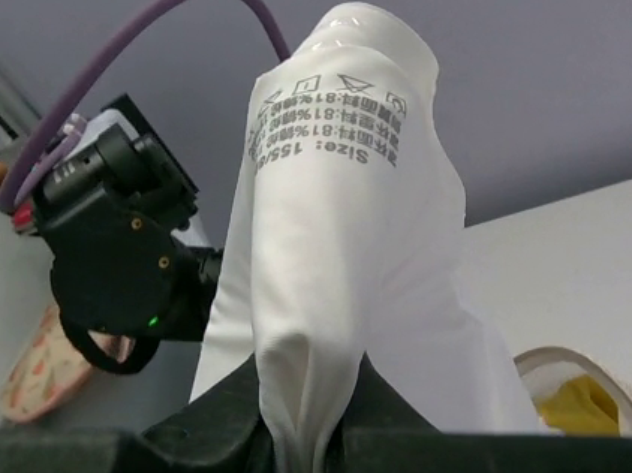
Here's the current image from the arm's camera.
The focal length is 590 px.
Input: which is nearer, the surface at <207, 394> or the surface at <183, 95>
Output: The surface at <207, 394>.
Input: Could you estimate how far the surface at <557, 178> is from the camera?
Output: 670 millimeters.
Input: Is the distance from the camera to the surface at <307, 141> smaller than the distance from the camera to the surface at <471, 237>? Return a boolean.
Output: True
Input: In this picture, how far from the camera is the surface at <15, 416>?
Output: 760 millimeters.
Input: So how far away from us is the surface at <60, 8> in this picture?
Output: 605 millimeters.
